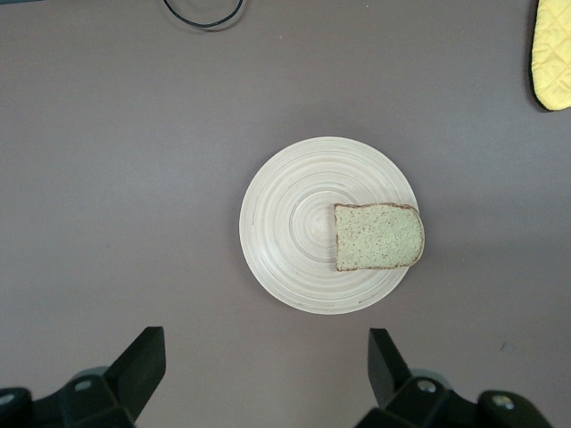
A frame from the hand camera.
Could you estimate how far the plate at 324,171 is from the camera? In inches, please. 23 in
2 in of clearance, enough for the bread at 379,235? no
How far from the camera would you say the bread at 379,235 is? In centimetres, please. 58 cm
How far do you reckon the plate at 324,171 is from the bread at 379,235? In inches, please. 6 in
